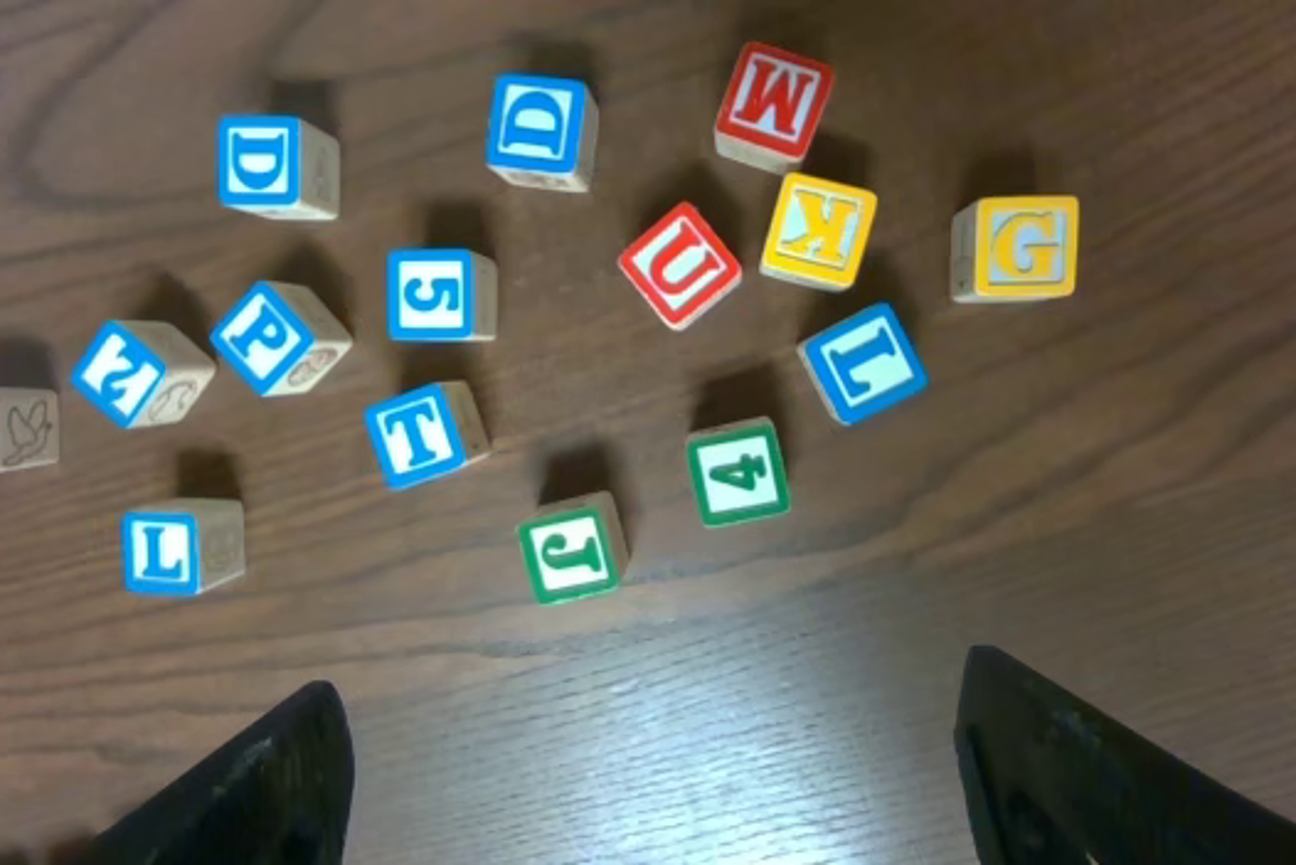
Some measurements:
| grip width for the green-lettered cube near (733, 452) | 0.03 m |
